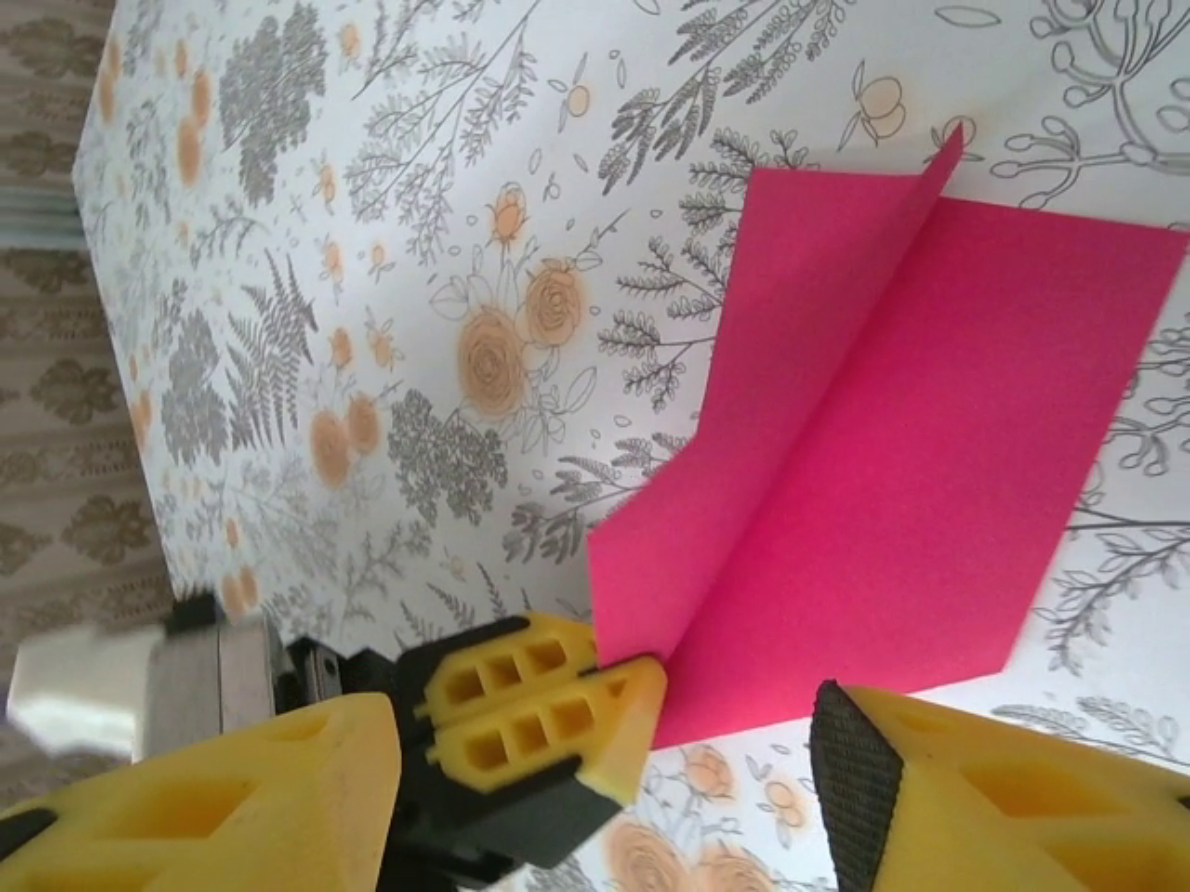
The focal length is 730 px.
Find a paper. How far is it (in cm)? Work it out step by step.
Position in the image: (861, 511)
Opposite edges: (741, 729), (972, 203)
Size in pixels = sqrt((972 - 741)^2 + (729 - 203)^2) = 574 px
Physical size ≈ 15.3 cm
Depth = focal length * physical size / size in pixels = 730 * 15.3 / 574 = 19.5 cm
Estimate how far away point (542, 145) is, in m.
0.242
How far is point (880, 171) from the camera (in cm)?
16.8
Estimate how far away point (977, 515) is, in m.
0.162
